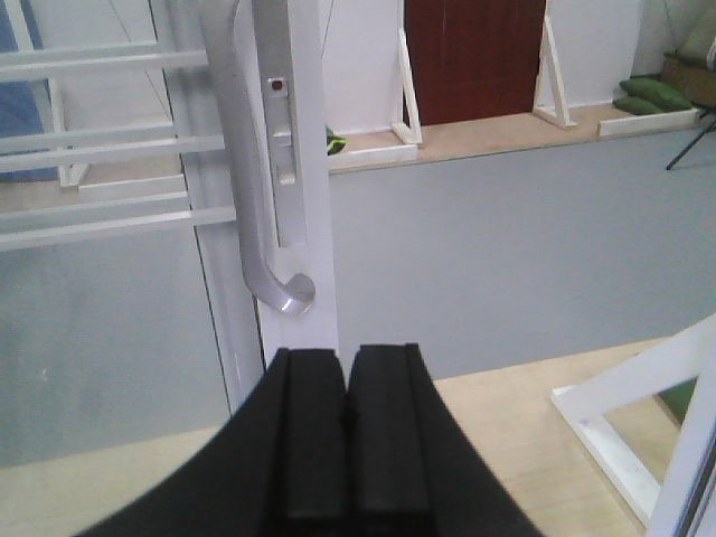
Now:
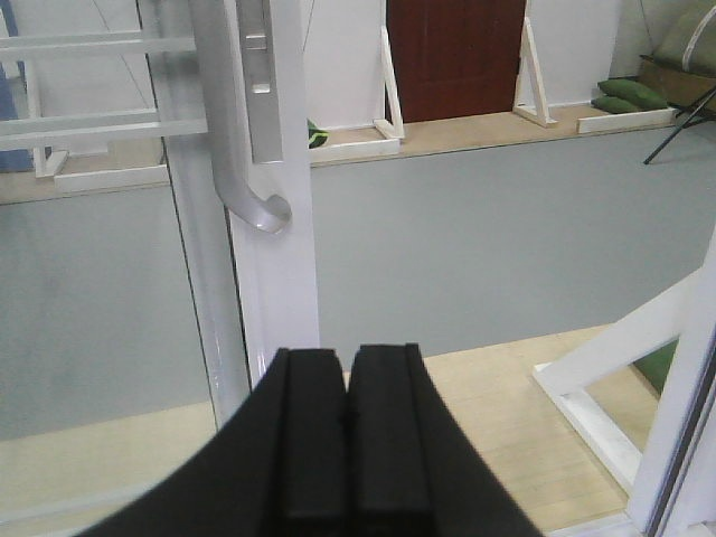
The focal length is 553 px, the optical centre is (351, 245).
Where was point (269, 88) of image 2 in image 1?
[294, 180]
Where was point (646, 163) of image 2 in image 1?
[668, 169]
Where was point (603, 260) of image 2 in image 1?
[623, 274]
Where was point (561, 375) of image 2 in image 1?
[579, 402]
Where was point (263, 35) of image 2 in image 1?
[289, 132]
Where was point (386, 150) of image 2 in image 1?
[404, 156]
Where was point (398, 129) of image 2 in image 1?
[416, 133]
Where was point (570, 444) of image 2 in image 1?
[588, 473]
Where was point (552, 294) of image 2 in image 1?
[571, 311]
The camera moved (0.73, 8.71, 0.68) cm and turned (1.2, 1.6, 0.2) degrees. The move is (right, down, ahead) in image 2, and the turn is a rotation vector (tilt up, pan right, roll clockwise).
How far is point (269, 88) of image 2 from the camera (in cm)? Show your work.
In image 1: (294, 180)
Lens distortion: small
Without the rotation = (294, 180) rotated by (-1.2, -1.6, -0.2) degrees = (278, 192)
Disparity in y = 192 − 88 = 104 px
Pixels from centre = 192 − 245 = -53 px
Depth = (focal length × move down − pixels from centre × move ahead) / disparity = (553 × 8.71 − (-53) × 0.68) / 104 = (4816.63 − (-36.04)) / 104 = 4852.67 / 104 = 46.7 cm
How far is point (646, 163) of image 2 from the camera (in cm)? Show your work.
In image 1: (668, 169)
Lens distortion: small
Without the rotation = (668, 169) rotated by (-1.2, -1.6, -0.2) degrees = (647, 181)
Disparity in y = 181 − 163 = 18 px
Pixels from centre = 181 − 245 = -64 px
Depth = (focal length × move down − pixels from centre × move ahead) / disparity = (553 × 8.71 − (-64) × 0.68) / 18 = (4816.63 − (-43.52)) / 18 = 4860.15 / 18 = 270.0 cm
